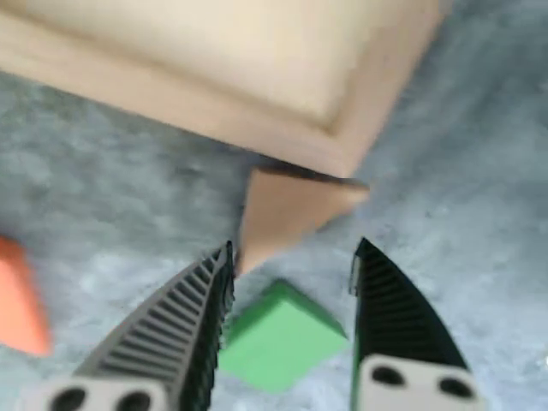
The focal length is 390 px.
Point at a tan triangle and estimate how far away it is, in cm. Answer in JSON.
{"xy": [291, 210], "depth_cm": 11.8}
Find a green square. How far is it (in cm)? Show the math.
Pixel: (279, 338)
Edge pixels: (242, 379), (319, 305)
Apparent size = sqrt((319 - 242)^2 + (379 - 305)^2) = 107 px
Real size ≈ 3.9 cm
Depth = focal length * real size / apparent size = 390 * 3.9 / 107 = 14.2 cm
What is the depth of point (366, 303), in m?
0.099
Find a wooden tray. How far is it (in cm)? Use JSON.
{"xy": [256, 77], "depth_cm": 10.5}
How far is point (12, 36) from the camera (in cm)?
8.7
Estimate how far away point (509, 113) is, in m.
0.125
